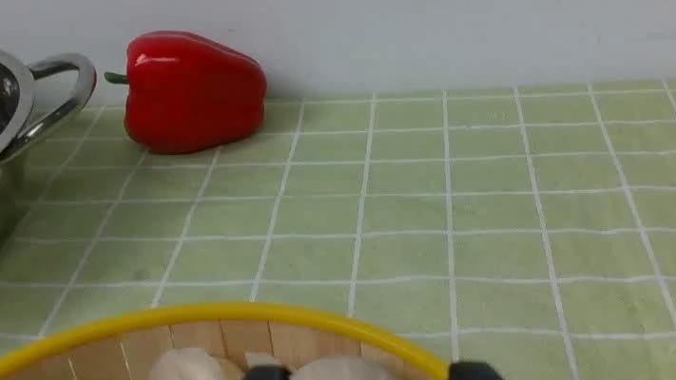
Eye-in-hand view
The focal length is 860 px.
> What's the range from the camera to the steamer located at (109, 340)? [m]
0.322 m from the camera.
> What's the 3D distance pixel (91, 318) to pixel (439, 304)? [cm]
Straight line: 15.9 cm.
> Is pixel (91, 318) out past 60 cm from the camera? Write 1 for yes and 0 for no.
0
